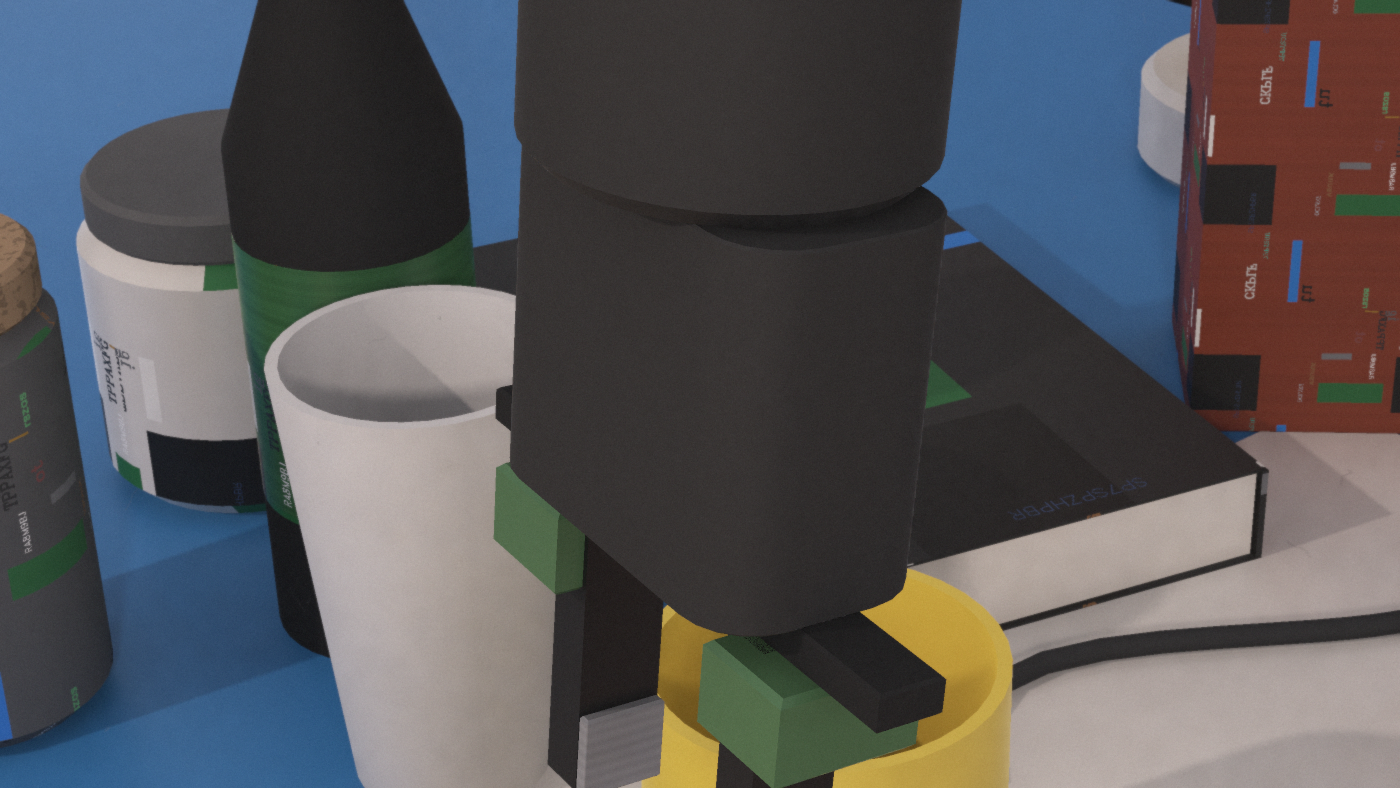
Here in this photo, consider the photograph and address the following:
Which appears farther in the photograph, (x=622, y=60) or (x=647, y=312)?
(x=647, y=312)

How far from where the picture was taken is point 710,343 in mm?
333

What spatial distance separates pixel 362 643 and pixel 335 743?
62 mm

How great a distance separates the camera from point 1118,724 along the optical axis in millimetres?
670

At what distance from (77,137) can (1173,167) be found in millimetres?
412

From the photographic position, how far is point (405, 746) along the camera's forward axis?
2.082ft

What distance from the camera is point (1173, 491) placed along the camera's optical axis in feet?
2.335

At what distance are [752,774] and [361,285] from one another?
0.309m

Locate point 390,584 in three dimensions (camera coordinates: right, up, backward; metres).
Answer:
(-0.070, -0.043, -0.607)

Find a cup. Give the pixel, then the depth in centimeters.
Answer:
[416,534], 59.8 centimeters

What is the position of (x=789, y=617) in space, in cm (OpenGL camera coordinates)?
(1.2, -2.9, -34.9)

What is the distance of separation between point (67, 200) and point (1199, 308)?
42.2cm

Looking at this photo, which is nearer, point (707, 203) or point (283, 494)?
point (707, 203)

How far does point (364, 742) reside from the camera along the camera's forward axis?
0.643 m

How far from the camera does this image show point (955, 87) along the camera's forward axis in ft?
3.399

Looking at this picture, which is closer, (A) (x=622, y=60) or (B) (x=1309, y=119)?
(A) (x=622, y=60)

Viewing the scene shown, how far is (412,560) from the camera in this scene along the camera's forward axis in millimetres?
602

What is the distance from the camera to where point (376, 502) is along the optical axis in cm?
59.4
